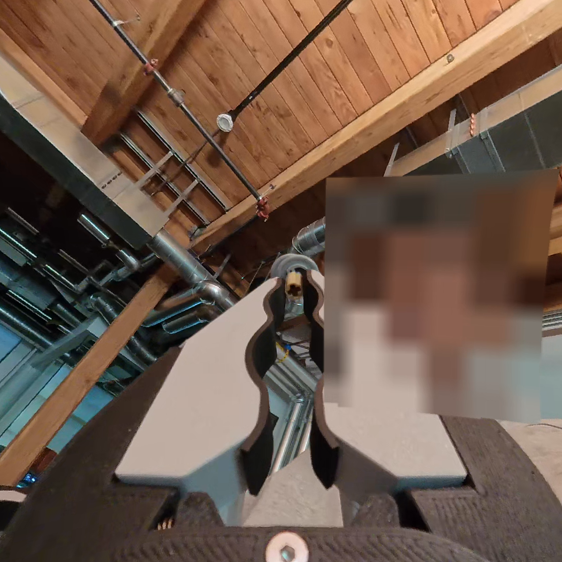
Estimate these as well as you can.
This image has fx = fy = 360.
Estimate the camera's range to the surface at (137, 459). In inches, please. 2.6
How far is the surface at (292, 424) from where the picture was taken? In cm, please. 343.0
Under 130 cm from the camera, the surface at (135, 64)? no
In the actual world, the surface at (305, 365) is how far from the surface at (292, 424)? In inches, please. 25.3
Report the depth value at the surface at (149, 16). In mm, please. 2269
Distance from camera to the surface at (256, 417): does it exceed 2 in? yes
